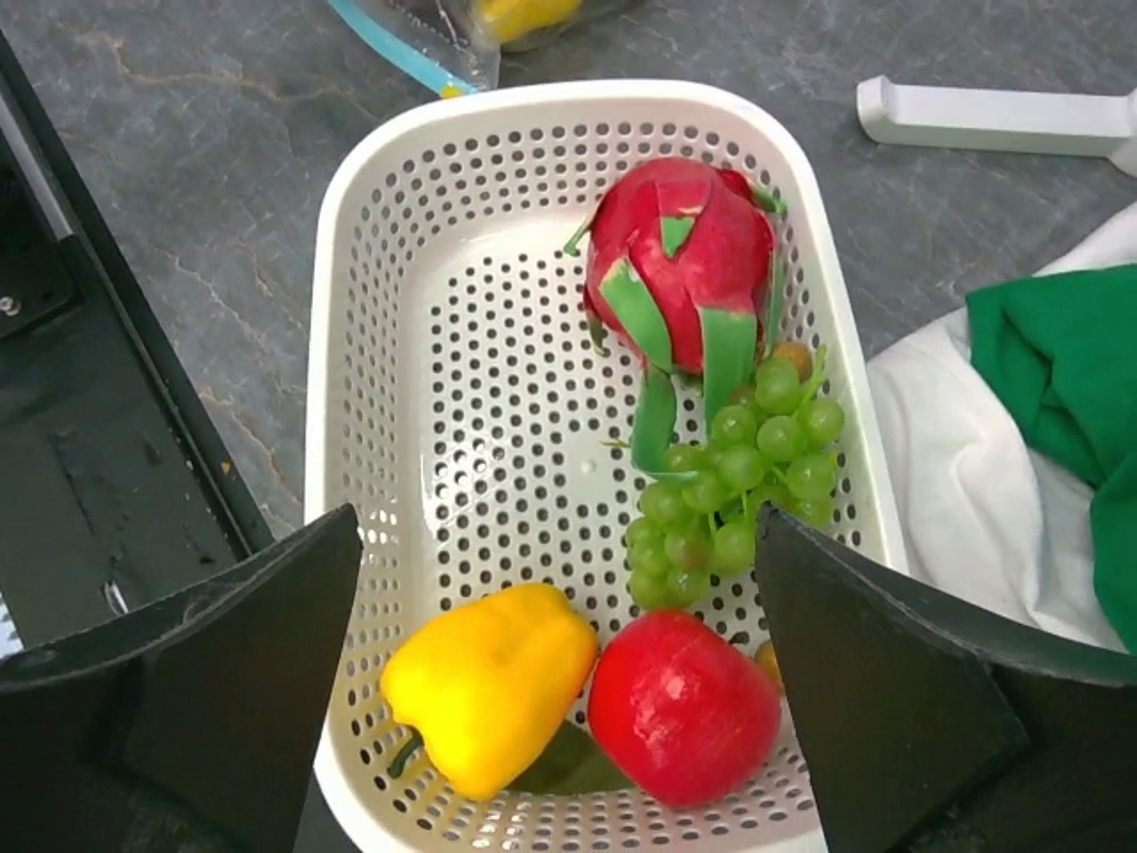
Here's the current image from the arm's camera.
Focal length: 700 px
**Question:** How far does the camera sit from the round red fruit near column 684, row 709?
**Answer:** 27.4 centimeters.

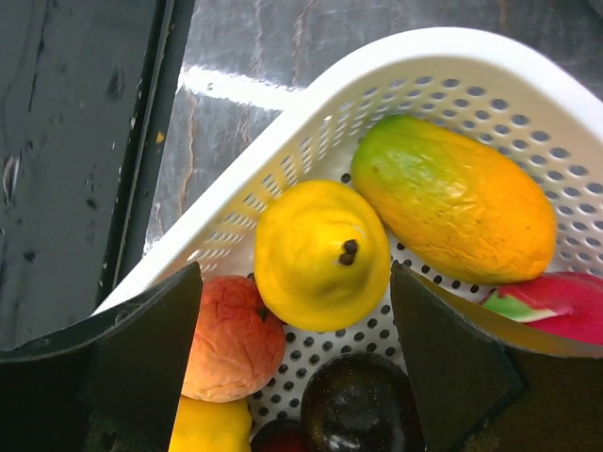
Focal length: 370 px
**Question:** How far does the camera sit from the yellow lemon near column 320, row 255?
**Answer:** 13.6 centimeters.

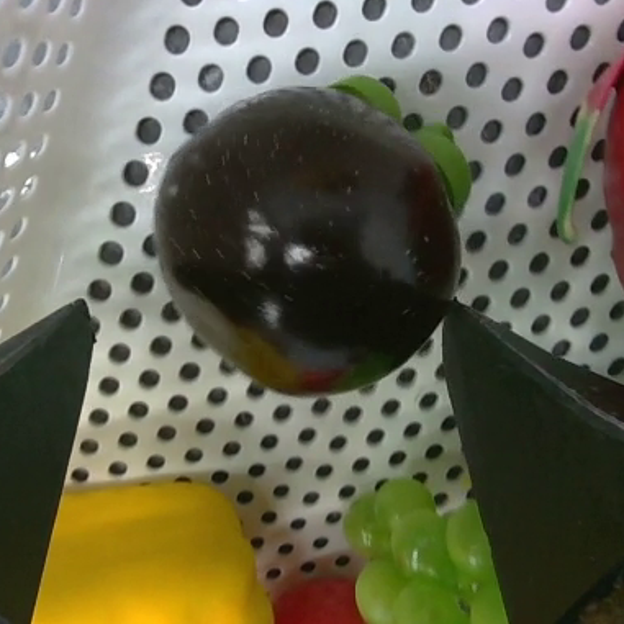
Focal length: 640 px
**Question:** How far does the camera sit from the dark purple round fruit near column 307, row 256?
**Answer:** 11.4 centimeters.

